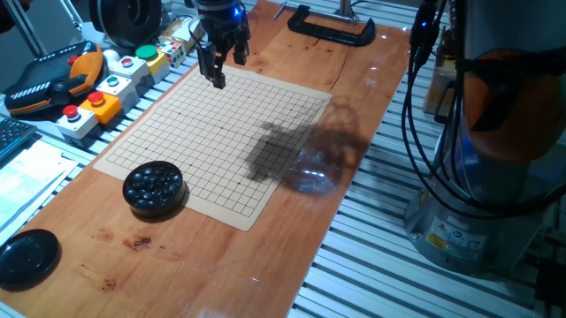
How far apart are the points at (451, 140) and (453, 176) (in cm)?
6.5
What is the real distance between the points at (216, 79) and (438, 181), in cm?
45.2
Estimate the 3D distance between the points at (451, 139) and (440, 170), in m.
0.057
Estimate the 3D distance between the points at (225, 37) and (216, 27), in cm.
4.1
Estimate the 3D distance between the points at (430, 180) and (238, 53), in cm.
46.0
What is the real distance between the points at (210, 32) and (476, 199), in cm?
53.7
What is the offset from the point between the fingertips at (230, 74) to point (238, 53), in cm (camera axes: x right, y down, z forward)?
1.6, -4.6, 0.7
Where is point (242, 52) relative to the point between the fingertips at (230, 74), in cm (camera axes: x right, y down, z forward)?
2.6, -4.6, 0.0
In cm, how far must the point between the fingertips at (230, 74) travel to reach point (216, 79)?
6.3
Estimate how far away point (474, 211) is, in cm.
66.5
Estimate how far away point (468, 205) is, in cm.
66.5
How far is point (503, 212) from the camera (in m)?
0.657
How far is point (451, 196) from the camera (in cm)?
68.1
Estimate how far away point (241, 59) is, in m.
0.862
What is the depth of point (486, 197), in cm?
65.2
